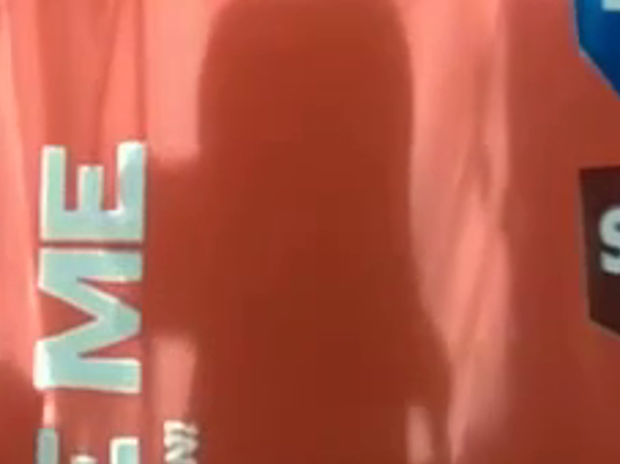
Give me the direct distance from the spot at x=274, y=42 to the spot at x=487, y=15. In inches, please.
Estimated: 0.5 inches.
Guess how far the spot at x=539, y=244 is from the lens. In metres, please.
Depth: 0.059 metres.
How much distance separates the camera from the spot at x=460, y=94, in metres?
It's roughly 0.057 metres from the lens.
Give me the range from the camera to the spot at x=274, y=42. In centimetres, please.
Roughly 5.5 centimetres from the viewpoint.
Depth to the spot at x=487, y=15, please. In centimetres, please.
5.7 centimetres, roughly.
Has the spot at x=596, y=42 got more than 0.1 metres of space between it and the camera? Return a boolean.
False
